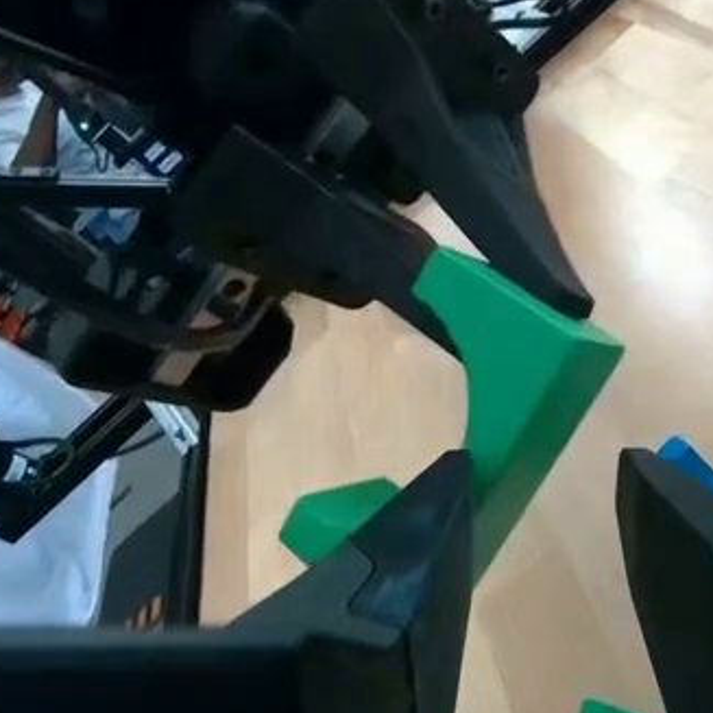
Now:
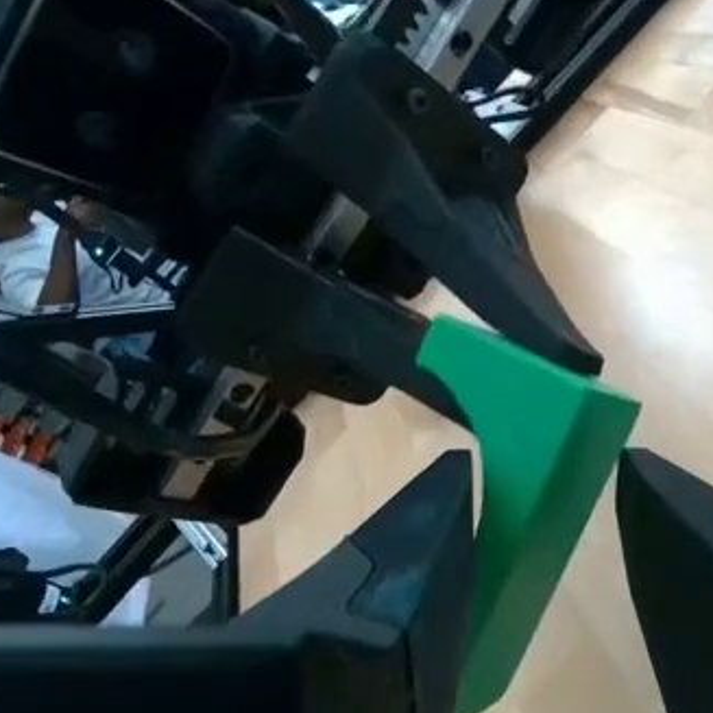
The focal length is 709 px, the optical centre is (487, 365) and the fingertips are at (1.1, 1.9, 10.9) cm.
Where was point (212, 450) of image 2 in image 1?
[201, 343]
